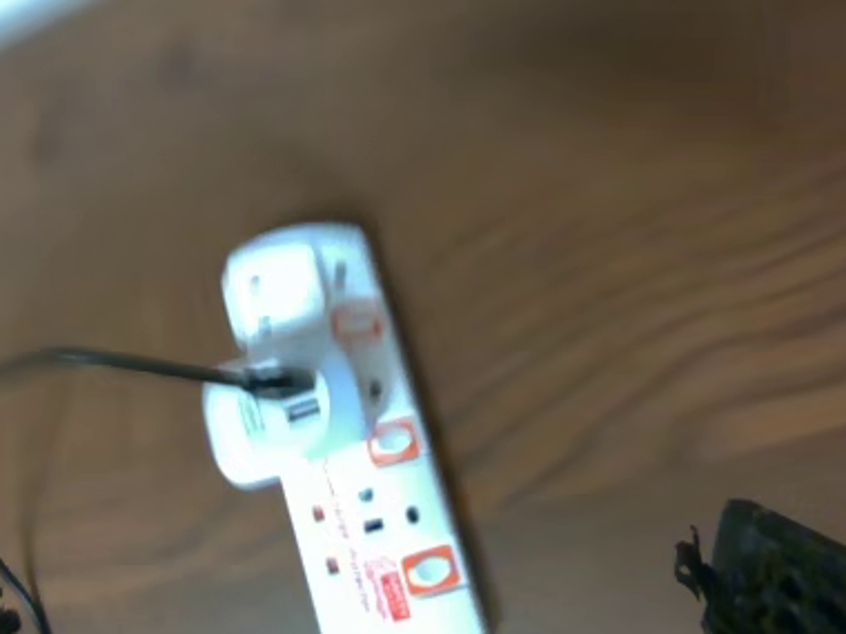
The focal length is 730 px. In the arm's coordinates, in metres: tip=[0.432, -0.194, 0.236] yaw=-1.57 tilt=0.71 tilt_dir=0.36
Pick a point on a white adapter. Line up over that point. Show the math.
White adapter: at (332, 439)
Going straight down, the gripper lands at: (481, 520)
Error right in the picture ≈ -0.051 m
Error up in the picture ≈ 0.032 m
Picture right, in the arm's axes = (cos(yaw), sin(yaw)) = (cos(-1.57), sin(-1.57)) = (0.001, -1.000)
Picture up, in the arm's axes = (-sin(yaw), cos(yaw)) = (1.000, 0.001)
Move = error right * picture right + error up * picture up = -0.051 * (0.001, -1.000) + 0.032 * (1.000, 0.001) = (0.032, 0.051) m
New position = tip + move = (0.432, -0.194) + (0.032, 0.051) = (0.464, -0.143) m
Distance to move = sqrt(0.032^2 + 0.051^2) = 0.060 m
Lined up already (within 0.02 m)? 0.060 >= 0.02, so no
